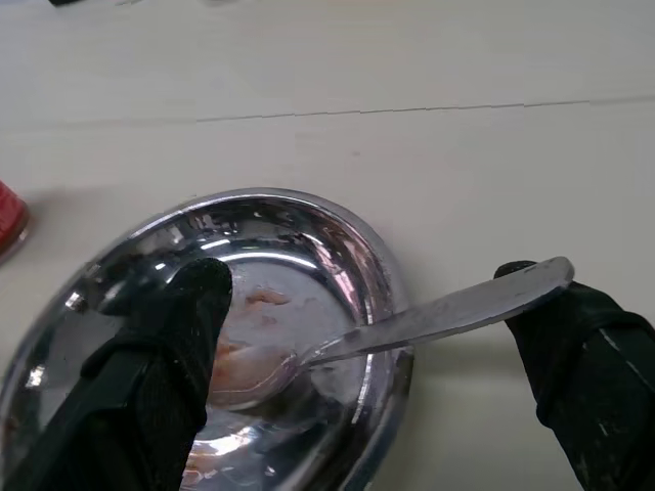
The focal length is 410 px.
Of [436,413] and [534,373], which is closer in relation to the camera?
[534,373]

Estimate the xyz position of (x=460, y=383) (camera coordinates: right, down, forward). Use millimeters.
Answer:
(45, 45, 131)

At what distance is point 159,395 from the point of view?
0.064 m

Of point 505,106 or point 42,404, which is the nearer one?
point 42,404

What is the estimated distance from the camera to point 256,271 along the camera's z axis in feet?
0.606

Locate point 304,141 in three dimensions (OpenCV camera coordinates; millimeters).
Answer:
(-12, -64, 252)

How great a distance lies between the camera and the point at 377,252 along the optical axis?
0.497ft

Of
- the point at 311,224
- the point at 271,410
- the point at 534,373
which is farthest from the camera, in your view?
the point at 311,224

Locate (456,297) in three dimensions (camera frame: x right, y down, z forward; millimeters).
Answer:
(32, 12, 96)

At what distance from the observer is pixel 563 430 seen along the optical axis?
7.3 centimetres

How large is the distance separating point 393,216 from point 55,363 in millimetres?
159

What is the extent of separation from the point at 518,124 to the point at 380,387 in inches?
7.04

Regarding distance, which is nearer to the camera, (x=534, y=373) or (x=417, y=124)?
(x=534, y=373)

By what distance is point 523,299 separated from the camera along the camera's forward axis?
0.254ft

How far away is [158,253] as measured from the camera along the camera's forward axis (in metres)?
0.191

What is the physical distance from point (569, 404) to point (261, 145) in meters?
0.224

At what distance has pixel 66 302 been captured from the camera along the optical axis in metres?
0.174

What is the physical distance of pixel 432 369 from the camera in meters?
0.141

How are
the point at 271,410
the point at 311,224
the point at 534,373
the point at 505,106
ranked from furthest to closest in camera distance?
the point at 505,106, the point at 311,224, the point at 271,410, the point at 534,373

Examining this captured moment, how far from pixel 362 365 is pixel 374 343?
0.018m

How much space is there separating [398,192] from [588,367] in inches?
5.80

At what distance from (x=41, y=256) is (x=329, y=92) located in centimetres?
21.0

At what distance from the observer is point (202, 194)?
0.236 metres
